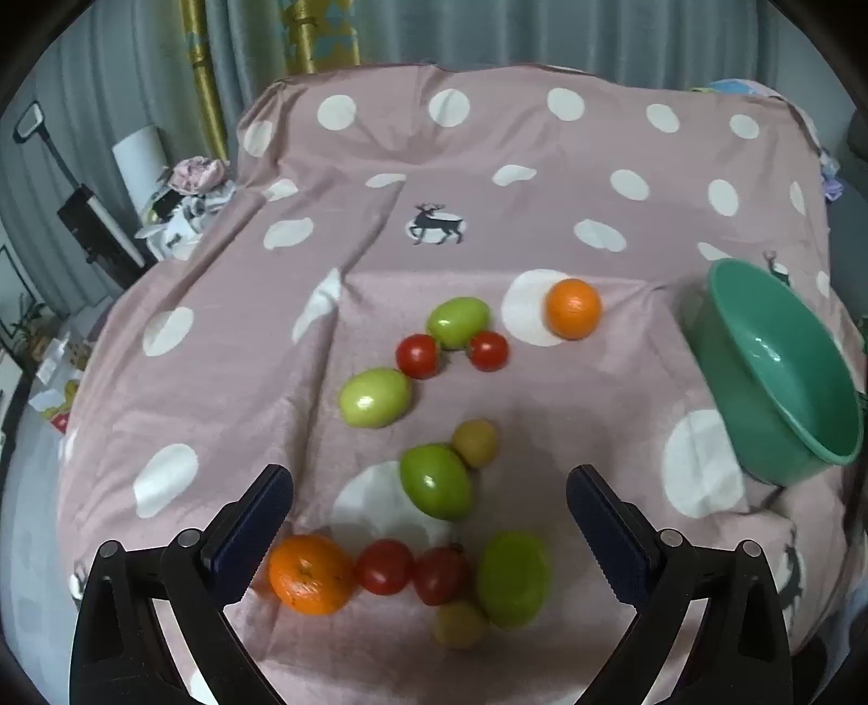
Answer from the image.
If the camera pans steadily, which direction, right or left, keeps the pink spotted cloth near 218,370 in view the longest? left
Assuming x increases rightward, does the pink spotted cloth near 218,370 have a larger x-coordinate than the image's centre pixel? no
